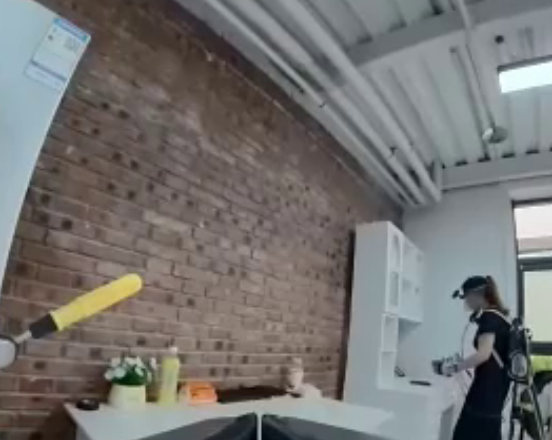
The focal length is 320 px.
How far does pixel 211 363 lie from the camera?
4.199 feet

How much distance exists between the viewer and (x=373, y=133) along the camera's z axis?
2246mm

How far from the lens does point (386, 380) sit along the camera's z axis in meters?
1.93

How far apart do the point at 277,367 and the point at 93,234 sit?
1.15 metres

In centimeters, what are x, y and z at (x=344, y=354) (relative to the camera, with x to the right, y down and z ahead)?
(50.7, 97.2, 214.7)

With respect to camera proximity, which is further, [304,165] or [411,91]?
[411,91]

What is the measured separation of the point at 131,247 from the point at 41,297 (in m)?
0.36

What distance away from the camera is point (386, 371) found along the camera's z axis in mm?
1954

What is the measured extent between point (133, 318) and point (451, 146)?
10.119 ft

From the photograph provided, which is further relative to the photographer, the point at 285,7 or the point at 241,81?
the point at 241,81

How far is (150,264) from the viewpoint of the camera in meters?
1.15

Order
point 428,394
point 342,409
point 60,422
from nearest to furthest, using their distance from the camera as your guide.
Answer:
1. point 60,422
2. point 342,409
3. point 428,394

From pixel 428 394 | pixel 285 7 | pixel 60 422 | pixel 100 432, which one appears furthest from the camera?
pixel 428 394

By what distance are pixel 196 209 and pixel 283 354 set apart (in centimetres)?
92.9

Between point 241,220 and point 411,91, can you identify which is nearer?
point 241,220

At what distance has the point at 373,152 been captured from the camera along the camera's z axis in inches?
103.04

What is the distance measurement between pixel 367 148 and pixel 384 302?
1221mm

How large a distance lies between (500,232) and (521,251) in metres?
0.37

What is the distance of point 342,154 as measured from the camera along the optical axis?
2489 mm

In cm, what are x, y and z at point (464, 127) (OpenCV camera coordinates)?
(166.0, -85.4, 258.9)

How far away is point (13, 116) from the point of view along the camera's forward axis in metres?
0.38

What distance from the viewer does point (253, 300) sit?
1.53 metres

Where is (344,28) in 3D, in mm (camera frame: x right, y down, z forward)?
(439, -1241, 1913)
